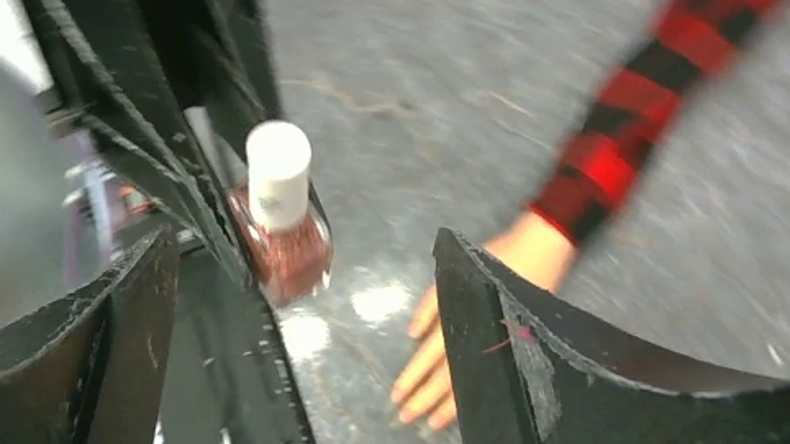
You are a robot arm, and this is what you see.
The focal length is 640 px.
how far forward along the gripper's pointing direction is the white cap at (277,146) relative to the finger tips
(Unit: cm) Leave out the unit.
2.5
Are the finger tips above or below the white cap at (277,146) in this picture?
Below.
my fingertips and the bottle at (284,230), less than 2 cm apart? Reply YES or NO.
NO.
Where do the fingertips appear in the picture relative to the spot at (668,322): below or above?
Above.
